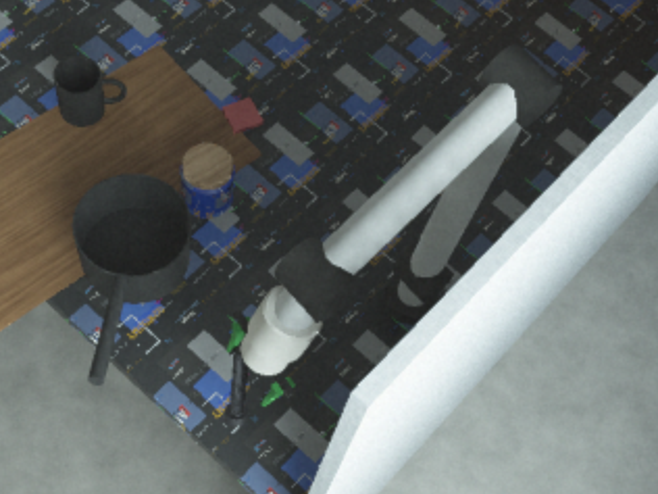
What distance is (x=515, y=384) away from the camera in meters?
2.320

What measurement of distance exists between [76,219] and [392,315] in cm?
48.8

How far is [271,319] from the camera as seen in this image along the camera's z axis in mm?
1130

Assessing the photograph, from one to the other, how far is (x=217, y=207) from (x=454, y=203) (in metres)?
0.431

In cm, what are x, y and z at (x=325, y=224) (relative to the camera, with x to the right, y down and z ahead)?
(-0.5, -3.6, 165.3)

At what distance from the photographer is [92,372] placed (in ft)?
4.474

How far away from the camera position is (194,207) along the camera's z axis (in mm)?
1601

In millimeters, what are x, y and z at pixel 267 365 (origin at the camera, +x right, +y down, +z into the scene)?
(-70, 136, 1192)

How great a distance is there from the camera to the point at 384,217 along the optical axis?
3.571 ft

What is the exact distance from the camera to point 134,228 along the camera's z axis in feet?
5.257

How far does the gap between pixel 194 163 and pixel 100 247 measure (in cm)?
19.2

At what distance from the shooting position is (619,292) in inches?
96.91

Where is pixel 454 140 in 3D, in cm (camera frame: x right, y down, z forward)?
(13.2, -11.1, 111.2)

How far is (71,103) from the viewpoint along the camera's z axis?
1624 mm

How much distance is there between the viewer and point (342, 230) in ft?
3.574
